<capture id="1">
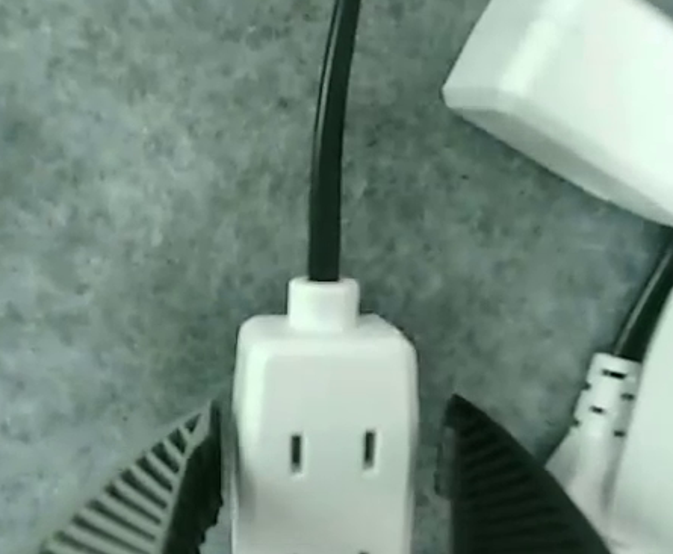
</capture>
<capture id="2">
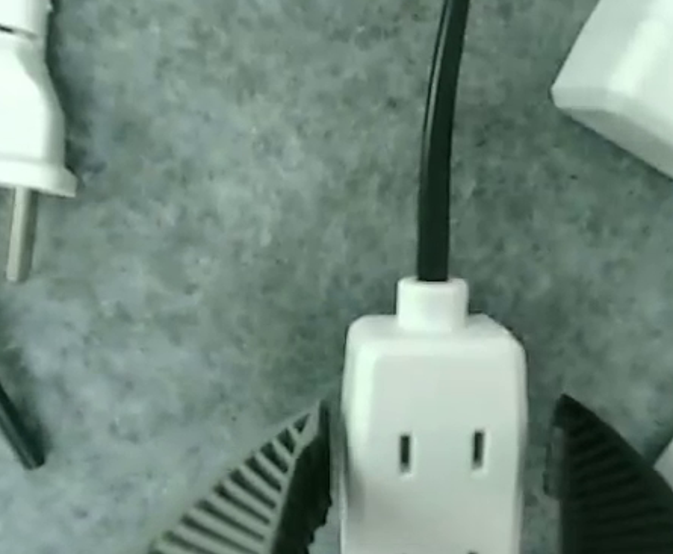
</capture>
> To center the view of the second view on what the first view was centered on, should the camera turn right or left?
right
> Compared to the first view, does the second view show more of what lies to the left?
yes
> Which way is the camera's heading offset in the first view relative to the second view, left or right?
right
